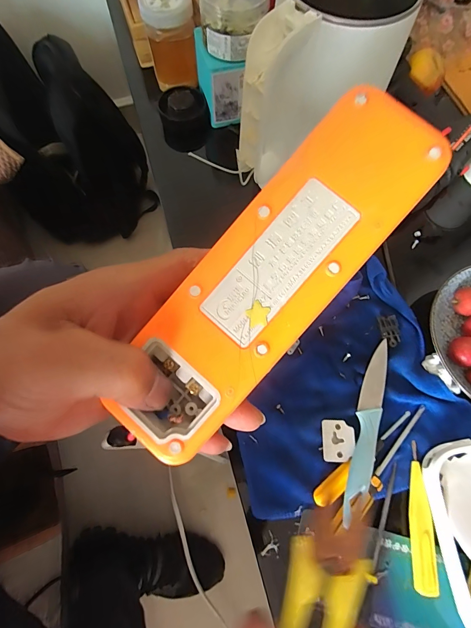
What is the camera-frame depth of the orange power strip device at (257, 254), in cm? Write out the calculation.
Edge pixels: (411, 111), (130, 431)
True size across the line of sight: about 20.0 cm
Size in pixels = sqrt((411 - 130)^2 + (431 - 111)^2) = 426 px
Focal length: about 320 px
Depth = focal length * true size / size in pixels = 320 * 20.0 / 426 = 15.0 cm
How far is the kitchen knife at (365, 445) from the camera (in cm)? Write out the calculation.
Edge pixels: (374, 352), (349, 526)
True size across the line of sight: about 18.2 cm
Size in pixels = sqrt((374 - 349)^2 + (526 - 352)^2) = 176 px
Depth = focal length * true size / size in pixels = 320 * 18.2 / 176 = 33.1 cm
